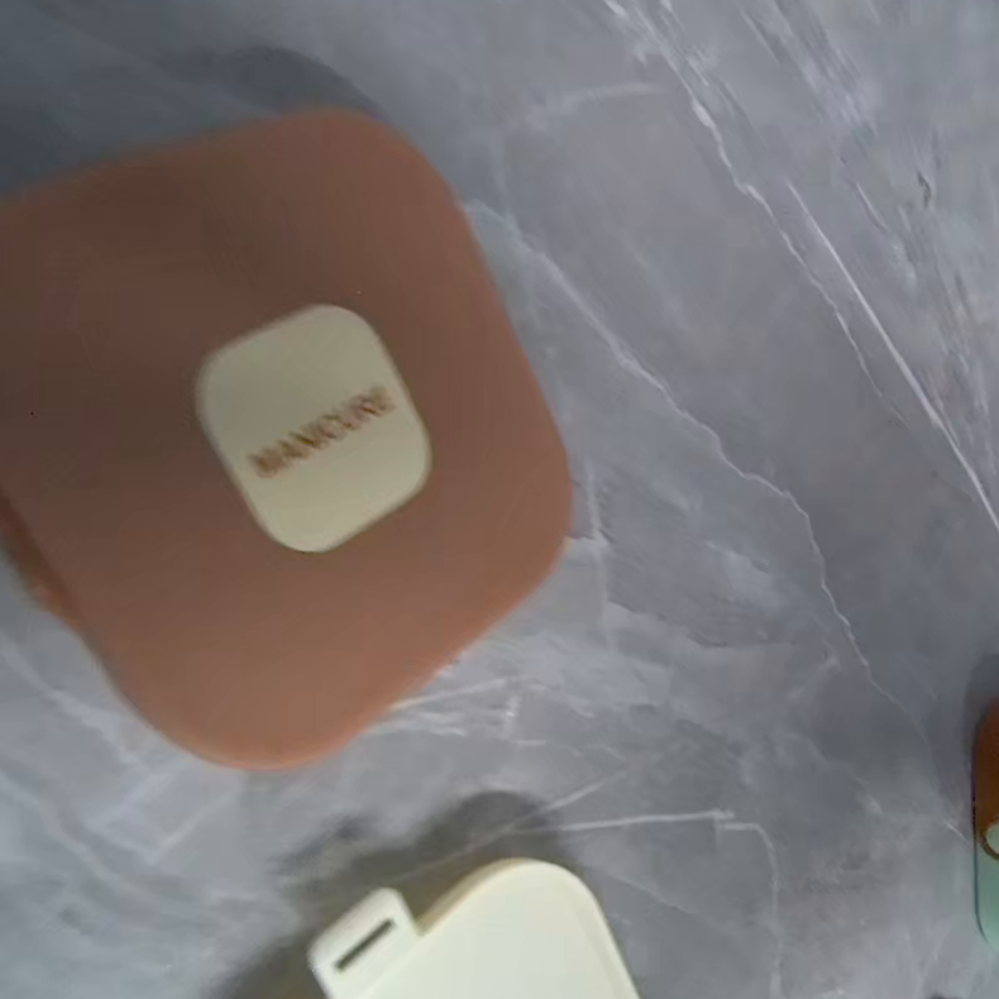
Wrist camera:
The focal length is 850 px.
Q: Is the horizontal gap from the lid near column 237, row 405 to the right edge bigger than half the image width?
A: yes
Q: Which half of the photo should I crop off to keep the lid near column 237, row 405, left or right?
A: right
